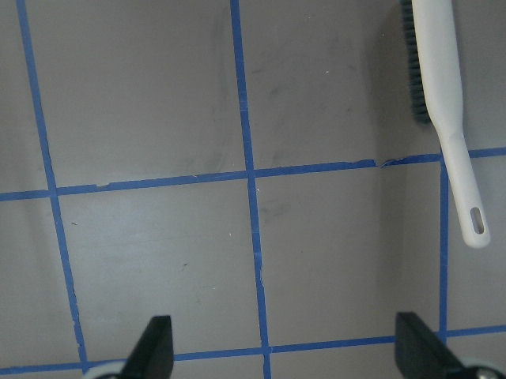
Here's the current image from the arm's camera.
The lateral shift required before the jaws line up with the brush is 16.2 cm right.
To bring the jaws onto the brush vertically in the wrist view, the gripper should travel 20.9 cm up.
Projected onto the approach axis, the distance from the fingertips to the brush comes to 23.5 cm.
